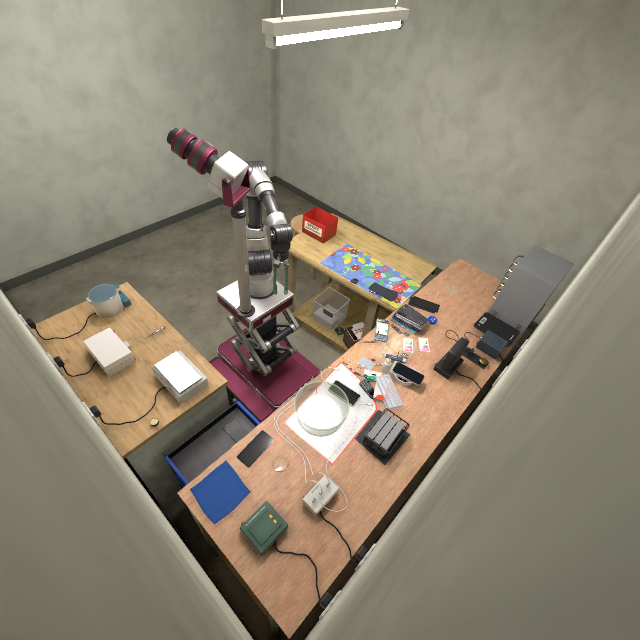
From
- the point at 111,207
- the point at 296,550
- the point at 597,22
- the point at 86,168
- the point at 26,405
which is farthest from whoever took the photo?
the point at 111,207

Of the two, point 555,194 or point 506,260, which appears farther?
point 506,260

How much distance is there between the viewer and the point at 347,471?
154.9 cm

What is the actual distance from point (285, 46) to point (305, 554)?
4022 mm

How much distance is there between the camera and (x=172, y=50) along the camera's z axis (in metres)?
2.969

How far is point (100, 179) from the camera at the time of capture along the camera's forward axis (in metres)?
3.104

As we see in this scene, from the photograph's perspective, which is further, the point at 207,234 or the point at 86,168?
the point at 207,234

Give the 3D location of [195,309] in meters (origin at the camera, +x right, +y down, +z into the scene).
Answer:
(-1.010, -0.085, 3.064)

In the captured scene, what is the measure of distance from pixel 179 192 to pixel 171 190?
90 millimetres

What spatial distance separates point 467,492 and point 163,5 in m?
3.736

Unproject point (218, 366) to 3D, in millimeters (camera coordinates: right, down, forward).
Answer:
(-662, 303, 2463)

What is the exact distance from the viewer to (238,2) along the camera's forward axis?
3.135 m

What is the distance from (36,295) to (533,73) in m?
3.898

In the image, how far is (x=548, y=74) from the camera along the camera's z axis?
7.539 ft

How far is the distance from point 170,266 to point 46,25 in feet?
5.733

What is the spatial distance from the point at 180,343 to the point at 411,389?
117.1 cm

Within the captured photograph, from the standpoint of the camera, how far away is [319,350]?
288.0 centimetres

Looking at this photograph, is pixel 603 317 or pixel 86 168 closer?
pixel 603 317

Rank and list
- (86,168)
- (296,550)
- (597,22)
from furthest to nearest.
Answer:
1. (86,168)
2. (597,22)
3. (296,550)

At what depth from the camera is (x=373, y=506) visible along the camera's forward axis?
4.807 feet

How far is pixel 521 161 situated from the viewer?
2.637 m

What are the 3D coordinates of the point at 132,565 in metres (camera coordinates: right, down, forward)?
(-0.037, 0.049, 0.075)

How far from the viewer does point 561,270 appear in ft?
6.573
